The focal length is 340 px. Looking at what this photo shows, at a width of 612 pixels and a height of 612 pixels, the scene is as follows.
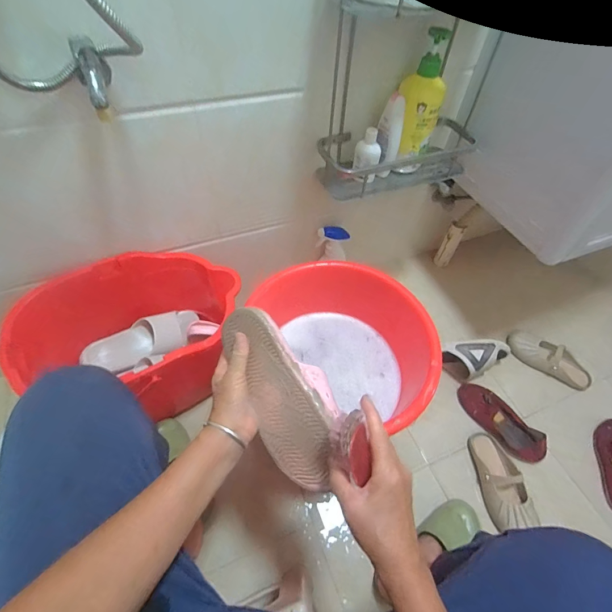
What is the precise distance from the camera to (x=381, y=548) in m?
0.305

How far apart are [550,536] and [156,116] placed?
0.796 metres

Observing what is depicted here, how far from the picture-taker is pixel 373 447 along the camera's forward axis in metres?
0.341

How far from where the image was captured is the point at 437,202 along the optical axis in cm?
102.9

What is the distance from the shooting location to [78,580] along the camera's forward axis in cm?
27.0

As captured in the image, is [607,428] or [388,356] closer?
[388,356]

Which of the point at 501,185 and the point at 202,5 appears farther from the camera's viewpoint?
the point at 501,185

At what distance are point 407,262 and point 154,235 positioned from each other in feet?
2.637

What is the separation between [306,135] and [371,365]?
0.501 m

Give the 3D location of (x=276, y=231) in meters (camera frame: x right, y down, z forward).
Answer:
(-0.073, -0.187, 0.858)

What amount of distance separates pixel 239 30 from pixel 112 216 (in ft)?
1.308

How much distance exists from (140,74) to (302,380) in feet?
1.701

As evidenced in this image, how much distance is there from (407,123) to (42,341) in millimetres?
837

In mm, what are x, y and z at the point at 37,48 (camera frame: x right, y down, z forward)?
(-355, -340, 452)

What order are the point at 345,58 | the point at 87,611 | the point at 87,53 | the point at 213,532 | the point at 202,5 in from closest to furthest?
the point at 87,611, the point at 87,53, the point at 202,5, the point at 345,58, the point at 213,532

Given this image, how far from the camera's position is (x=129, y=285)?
0.773 metres

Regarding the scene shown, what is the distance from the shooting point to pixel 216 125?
0.632 metres

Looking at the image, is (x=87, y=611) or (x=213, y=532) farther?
(x=213, y=532)

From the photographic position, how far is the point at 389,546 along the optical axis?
0.303m

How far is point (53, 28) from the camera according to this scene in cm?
45.2

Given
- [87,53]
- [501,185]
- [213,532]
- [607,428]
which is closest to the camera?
[87,53]

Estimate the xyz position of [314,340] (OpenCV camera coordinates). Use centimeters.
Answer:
(1.8, 7.7, 76.5)

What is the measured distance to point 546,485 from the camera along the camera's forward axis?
2.604ft
